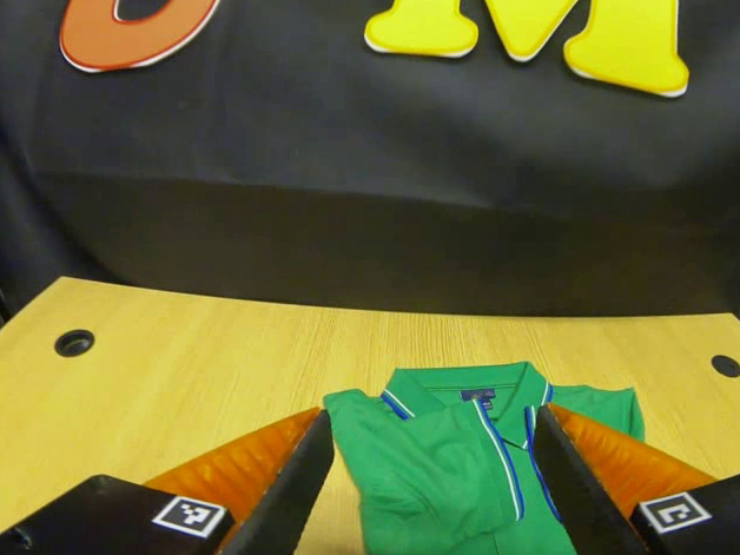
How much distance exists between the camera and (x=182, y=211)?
1.228 feet

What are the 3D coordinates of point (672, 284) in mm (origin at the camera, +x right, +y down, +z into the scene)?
(343, 10, 331)

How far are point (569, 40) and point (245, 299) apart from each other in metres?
0.455

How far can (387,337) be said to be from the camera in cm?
40.6

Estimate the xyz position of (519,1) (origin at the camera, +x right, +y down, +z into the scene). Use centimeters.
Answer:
(10.4, -26.2, 21.5)

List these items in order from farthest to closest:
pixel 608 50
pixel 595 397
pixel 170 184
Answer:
pixel 170 184 → pixel 595 397 → pixel 608 50

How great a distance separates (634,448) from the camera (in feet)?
0.285

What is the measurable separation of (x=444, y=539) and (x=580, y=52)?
43.5 cm

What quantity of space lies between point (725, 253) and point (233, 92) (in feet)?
1.835

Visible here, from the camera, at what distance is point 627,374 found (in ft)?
1.041

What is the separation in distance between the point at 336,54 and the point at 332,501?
39.8cm

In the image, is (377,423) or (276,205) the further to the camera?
(276,205)

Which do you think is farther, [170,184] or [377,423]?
[170,184]

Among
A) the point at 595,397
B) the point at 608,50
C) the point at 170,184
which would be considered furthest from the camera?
the point at 170,184

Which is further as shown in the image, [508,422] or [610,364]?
[610,364]

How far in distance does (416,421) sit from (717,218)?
395 millimetres

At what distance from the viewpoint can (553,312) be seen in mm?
378

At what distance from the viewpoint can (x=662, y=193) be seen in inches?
10.79

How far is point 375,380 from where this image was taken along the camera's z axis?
351mm

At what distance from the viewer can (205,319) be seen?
17.15 inches

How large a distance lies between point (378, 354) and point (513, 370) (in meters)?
0.138

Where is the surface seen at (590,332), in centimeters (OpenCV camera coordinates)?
(25.2, 7.5, 37.7)

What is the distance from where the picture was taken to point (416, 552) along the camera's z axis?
0.604 ft
